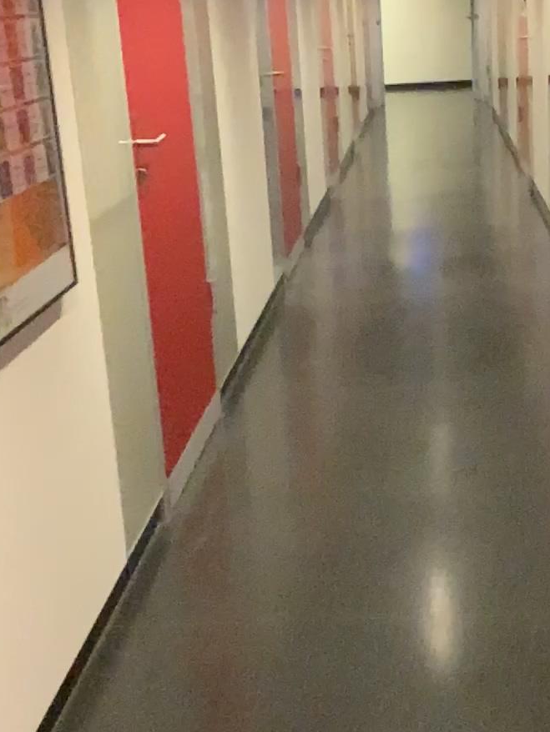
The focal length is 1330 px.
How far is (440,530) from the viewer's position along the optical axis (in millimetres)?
3570

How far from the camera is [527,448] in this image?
4.13 meters

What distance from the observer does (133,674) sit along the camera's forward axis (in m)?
2.92

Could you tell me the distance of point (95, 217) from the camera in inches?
129

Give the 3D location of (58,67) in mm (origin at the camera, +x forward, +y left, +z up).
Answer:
(3021, 480, 664)

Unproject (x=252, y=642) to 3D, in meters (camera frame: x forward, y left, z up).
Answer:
(3.03, 0.05, -0.63)

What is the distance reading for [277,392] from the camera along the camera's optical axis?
4.85 meters

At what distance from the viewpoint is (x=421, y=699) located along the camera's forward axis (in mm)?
2729

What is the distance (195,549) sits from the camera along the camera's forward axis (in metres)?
3.58

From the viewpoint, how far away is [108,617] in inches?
126

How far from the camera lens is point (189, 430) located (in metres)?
4.39
